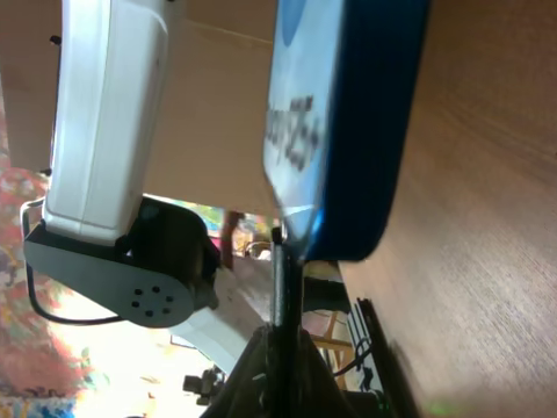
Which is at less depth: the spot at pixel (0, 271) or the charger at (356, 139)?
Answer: That would be the charger at (356, 139).
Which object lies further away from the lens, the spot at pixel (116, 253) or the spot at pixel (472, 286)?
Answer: My answer is the spot at pixel (472, 286).
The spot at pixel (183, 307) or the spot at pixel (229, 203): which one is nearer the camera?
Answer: I'd say the spot at pixel (183, 307).
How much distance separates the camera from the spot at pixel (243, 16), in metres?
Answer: 0.77 m, roughly.
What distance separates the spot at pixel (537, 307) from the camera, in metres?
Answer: Approximately 0.30 m.
